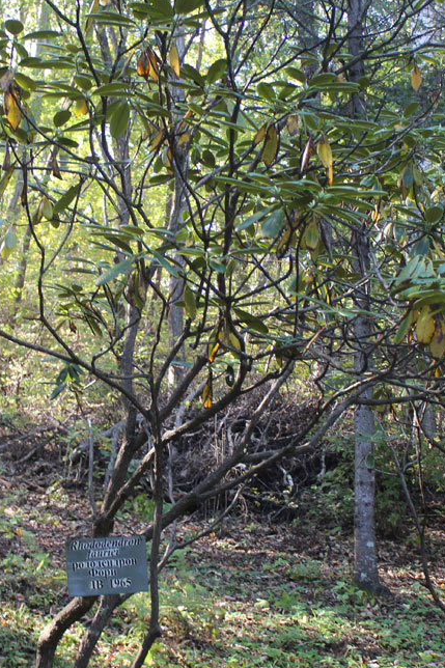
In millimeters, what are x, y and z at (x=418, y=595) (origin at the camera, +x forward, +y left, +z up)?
(7494, -1783, -2392)

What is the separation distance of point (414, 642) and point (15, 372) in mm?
6503

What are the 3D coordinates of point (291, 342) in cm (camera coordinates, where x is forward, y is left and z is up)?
(249, -21, -3)

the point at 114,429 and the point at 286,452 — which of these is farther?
the point at 114,429

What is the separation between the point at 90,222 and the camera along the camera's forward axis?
2472 millimetres

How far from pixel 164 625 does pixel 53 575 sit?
104 centimetres

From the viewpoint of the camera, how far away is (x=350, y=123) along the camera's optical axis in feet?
7.98

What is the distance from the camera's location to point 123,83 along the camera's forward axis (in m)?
2.36

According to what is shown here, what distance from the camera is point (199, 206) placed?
8.28 ft

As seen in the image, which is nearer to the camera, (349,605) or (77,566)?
(77,566)

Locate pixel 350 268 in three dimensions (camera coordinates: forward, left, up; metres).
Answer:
(3.75, -0.59, 0.31)

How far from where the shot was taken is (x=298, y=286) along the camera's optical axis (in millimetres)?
2753

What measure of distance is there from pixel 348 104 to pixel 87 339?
3812 millimetres

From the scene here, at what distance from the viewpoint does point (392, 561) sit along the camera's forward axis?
851cm

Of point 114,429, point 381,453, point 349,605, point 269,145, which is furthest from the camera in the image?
point 381,453

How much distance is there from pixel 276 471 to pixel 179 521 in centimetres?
251

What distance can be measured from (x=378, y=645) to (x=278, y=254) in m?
4.63

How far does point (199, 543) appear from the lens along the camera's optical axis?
8.36 meters

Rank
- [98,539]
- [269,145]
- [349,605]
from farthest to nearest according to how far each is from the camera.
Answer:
[349,605] → [98,539] → [269,145]

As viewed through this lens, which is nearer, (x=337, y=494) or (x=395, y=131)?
(x=395, y=131)

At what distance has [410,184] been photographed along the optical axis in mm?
2915

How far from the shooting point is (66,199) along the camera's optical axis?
2.63 meters

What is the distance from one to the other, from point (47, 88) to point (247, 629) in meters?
4.82
